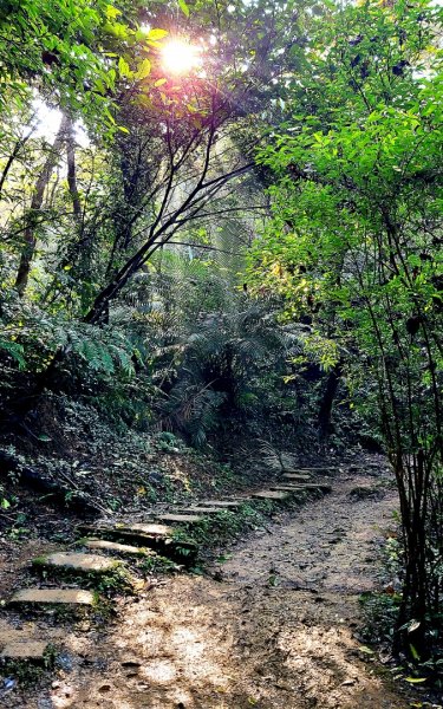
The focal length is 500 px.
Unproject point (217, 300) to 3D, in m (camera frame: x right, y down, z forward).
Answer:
(-0.07, -1.00, 9.38)

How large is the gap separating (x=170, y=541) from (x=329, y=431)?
7.76m

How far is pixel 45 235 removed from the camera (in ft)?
18.3

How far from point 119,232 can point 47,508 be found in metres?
3.37

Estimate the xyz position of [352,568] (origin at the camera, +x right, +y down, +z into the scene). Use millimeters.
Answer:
(1114, 1821, 4277)

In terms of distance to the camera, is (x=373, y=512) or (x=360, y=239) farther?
(x=373, y=512)

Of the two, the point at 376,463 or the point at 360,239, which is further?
the point at 376,463

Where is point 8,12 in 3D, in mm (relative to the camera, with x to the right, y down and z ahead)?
(-937, -1507, 2219)

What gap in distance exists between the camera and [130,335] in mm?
7918

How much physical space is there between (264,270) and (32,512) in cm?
290

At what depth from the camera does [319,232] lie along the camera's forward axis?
9.77 ft

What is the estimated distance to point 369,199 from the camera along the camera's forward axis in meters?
2.54

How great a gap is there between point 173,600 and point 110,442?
129 inches

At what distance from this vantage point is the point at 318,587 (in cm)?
382

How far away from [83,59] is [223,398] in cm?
680

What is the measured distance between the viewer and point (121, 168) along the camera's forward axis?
648cm

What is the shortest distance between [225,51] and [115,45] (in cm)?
261

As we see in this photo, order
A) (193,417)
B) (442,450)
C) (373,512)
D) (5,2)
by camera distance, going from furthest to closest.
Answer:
1. (193,417)
2. (373,512)
3. (442,450)
4. (5,2)

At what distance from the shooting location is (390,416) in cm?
349

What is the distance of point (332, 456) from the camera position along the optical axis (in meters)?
10.7

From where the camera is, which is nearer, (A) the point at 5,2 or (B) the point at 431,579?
(A) the point at 5,2

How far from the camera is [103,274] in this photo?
6.06 m

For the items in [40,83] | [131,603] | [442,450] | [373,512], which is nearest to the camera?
[442,450]
